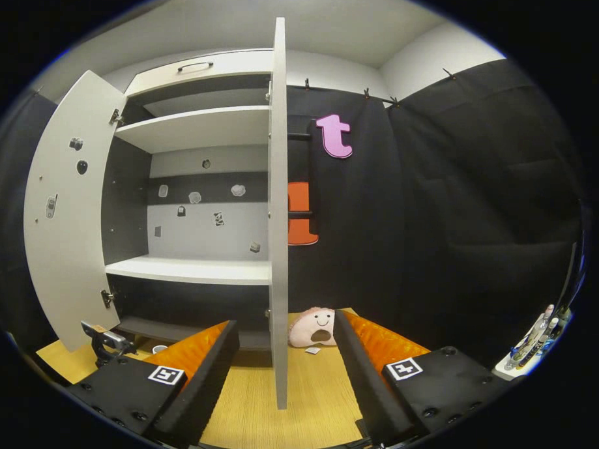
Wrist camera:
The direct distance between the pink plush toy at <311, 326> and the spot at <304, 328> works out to 30 mm.
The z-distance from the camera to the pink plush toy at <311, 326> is 691 mm.
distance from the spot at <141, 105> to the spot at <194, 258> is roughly 685 mm
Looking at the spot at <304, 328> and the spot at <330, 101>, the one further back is the spot at <330, 101>.
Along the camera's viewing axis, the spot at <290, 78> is 1046 mm out.
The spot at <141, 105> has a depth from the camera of 451 mm.
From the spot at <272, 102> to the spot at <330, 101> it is 1039 mm.
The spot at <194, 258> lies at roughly 684 mm from the camera.
